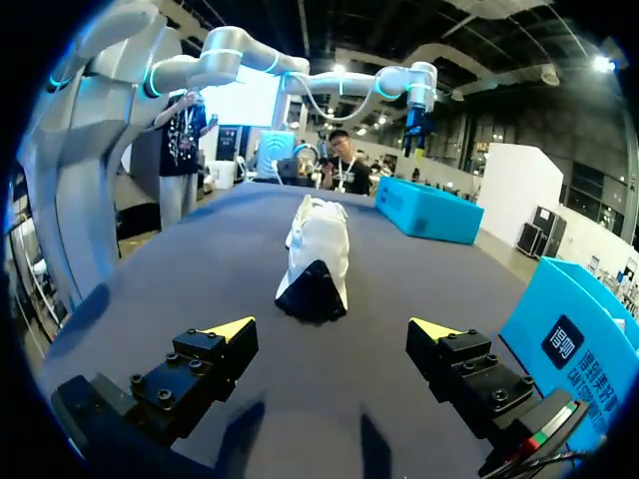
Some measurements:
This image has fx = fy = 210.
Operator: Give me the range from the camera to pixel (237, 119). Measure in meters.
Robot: approximately 1.557 m
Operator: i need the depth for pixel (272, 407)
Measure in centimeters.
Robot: approximately 13.2 cm
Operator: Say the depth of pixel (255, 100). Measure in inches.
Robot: approximately 60.4 in
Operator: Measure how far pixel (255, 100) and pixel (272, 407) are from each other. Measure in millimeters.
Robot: approximately 2164 mm
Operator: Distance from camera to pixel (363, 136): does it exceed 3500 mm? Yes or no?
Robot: yes
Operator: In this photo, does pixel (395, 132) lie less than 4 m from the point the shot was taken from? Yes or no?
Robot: no
